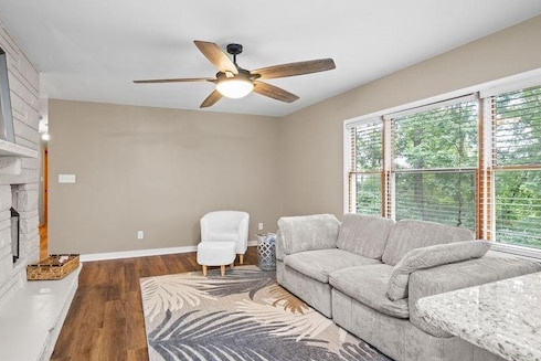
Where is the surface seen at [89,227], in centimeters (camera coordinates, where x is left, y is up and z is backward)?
(275, -72, -452)

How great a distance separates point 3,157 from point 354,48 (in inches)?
119

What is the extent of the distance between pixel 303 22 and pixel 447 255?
199cm

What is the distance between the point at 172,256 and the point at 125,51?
3.20 meters

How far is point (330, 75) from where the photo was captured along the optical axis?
3.64 metres

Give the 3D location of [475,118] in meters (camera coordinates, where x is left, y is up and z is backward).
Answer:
(-1.81, 0.56, -2.99)

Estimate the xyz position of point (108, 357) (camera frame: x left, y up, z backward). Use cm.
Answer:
(116, -126, -215)

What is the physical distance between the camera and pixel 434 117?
333cm

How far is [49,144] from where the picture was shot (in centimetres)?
424

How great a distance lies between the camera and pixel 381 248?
3.22m

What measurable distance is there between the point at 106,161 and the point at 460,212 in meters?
4.58

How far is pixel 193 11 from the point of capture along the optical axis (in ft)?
7.19

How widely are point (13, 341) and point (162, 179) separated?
339 cm

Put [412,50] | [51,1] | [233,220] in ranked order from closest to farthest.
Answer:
[51,1]
[412,50]
[233,220]

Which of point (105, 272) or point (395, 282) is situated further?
point (105, 272)

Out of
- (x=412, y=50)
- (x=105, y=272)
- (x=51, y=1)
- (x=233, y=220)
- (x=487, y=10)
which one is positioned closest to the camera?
(x=51, y=1)

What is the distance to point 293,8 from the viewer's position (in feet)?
7.33

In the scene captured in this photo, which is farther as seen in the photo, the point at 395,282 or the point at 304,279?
the point at 304,279

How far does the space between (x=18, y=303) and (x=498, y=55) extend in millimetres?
4332

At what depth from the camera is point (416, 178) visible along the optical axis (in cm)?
355

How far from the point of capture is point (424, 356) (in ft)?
6.80

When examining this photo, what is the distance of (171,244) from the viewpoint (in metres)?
5.08
